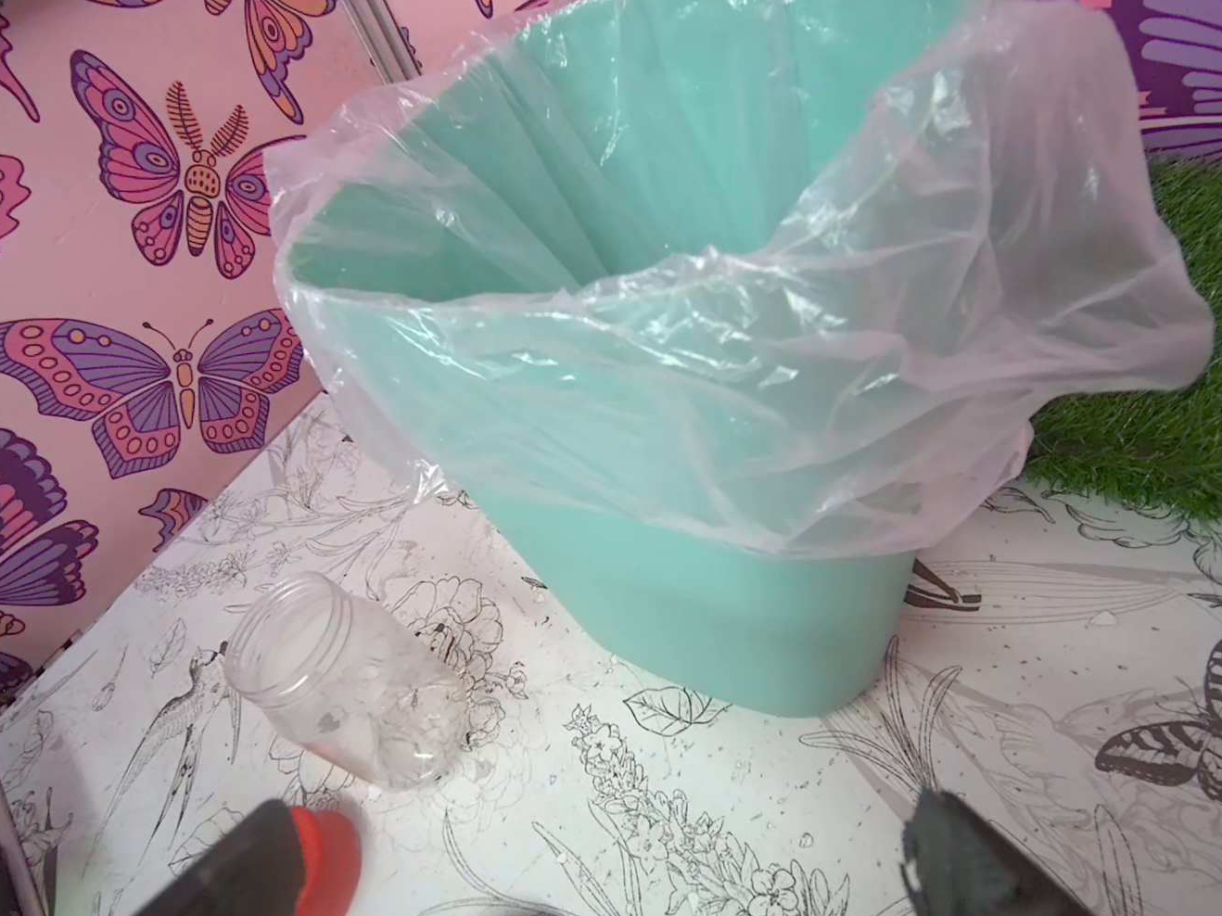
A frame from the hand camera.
Query: Would a gripper starting at the left edge of the image have more or less risk of hitting the jar than one at the right edge?
Options: less | more
Result: more
Query: Say someone nudges the jar straight away from the middle of the picture. Would it slide right or left?
Options: left | right
Result: left
